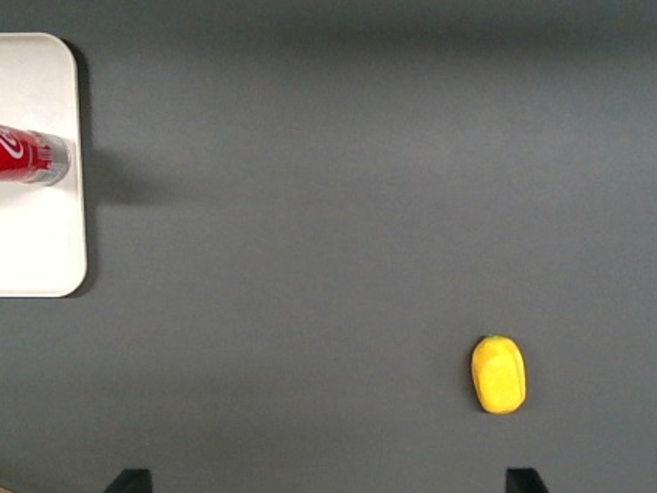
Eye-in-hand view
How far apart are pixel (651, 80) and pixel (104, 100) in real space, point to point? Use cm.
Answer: 55.3 cm
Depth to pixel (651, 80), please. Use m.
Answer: 0.588 m
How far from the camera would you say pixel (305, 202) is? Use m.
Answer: 0.620 m
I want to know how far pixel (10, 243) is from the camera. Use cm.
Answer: 64.5 cm
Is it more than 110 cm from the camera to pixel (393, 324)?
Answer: No
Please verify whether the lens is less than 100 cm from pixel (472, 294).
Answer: Yes
